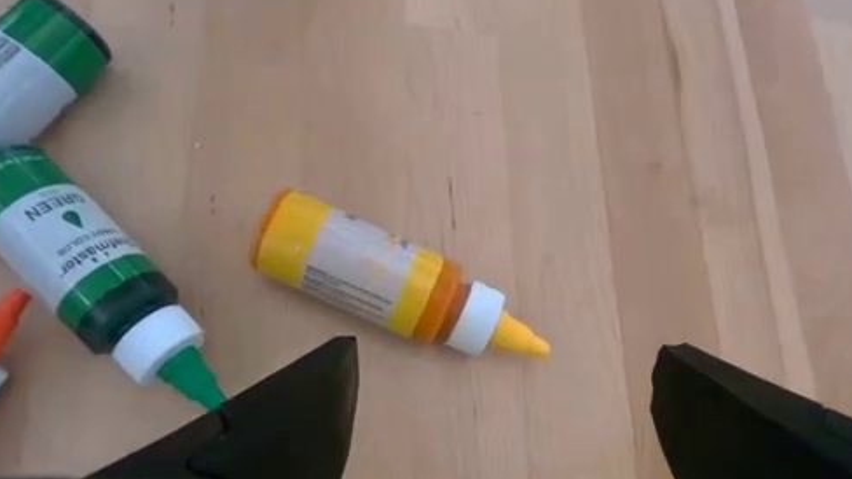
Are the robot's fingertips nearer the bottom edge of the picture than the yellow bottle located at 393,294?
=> Yes.
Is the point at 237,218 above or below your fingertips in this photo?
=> The point at 237,218 appears above the fingertips in the photo.
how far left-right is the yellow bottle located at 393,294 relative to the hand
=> In the left-right direction, the yellow bottle located at 393,294 is displaced from the claw by 1.3 inches to the left.
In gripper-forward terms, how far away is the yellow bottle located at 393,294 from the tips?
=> Looking down the gripper's axis, the fingertips are behind the yellow bottle located at 393,294 by 3.8 inches.
